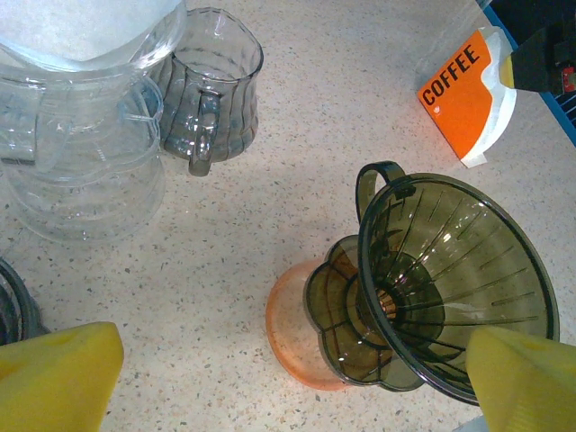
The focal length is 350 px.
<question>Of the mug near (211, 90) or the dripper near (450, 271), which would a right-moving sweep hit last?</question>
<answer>The dripper.</answer>
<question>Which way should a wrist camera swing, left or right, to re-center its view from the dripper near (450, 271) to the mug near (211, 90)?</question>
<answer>Left.</answer>
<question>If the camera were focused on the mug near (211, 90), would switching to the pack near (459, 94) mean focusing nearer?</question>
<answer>No.</answer>
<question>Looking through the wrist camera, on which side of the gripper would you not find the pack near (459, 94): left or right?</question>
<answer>Left.</answer>
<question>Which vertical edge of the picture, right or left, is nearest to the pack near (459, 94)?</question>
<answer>Right.</answer>
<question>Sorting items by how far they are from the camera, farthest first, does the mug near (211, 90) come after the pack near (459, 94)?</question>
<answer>Yes.</answer>
